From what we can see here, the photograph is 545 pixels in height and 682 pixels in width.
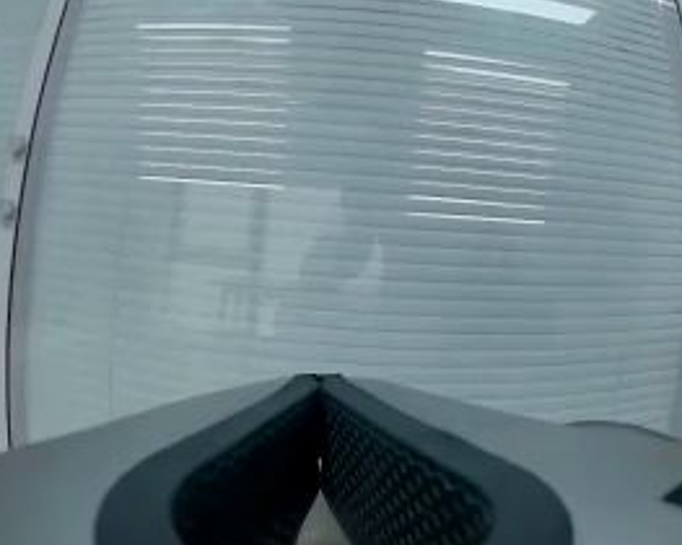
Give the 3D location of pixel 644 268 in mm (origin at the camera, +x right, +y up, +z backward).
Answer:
(458, -13, -523)

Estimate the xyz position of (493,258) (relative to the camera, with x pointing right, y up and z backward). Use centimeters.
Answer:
(20.4, 1.5, -51.1)

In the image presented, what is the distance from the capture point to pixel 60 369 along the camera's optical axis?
0.498 metres

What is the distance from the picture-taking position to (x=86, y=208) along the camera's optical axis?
1.591 ft

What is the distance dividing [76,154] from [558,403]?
2.540ft

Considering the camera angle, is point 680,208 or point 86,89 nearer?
point 86,89

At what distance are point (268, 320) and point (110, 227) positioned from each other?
253mm

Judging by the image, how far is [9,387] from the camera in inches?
18.93

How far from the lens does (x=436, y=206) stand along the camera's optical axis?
0.504 m

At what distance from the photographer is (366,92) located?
49.1 centimetres

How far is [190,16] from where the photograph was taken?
18.57 inches

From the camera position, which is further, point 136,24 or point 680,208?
point 680,208

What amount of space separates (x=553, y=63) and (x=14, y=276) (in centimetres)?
86.6

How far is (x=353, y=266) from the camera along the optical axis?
505 millimetres

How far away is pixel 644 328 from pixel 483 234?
0.306 meters

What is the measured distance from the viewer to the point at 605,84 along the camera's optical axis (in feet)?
1.651

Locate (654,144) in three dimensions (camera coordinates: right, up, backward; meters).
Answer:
(0.505, 0.180, -0.512)

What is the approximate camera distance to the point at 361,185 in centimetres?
49.9

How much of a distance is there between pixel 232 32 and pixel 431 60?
11.52 inches

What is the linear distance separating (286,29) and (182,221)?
1.013 feet
